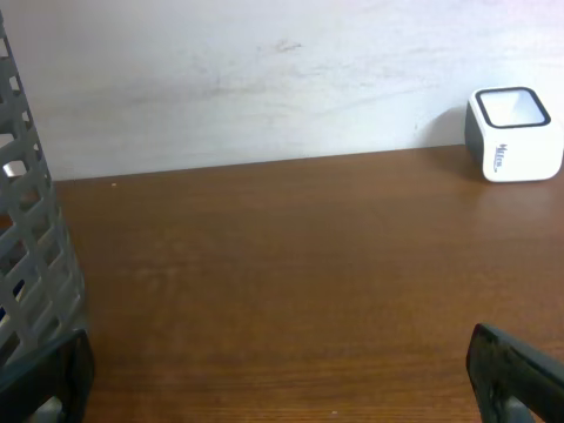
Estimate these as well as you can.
Query: What's the length of the vector from the surface at (116, 35) to the surface at (429, 361)?
Result: 57.8 centimeters
Query: Checking: how far is the surface at (485, 132) from my camera right now?
Result: 46.8 centimeters
Query: What distance is the surface at (416, 163) from the camera at?
Result: 55.6 centimeters
Query: Need to know the nearer one: the surface at (429, 361) or the surface at (12, 243).
Result: the surface at (12, 243)
Query: How far do you reckon the surface at (485, 132) is from the surface at (62, 121)?
Result: 63.8 centimeters
Query: depth of the surface at (116, 35)
Result: 55.6 centimeters
Query: Tell me how far into the scene the surface at (382, 152) sits, measured from the camera.
Result: 61.0 centimeters
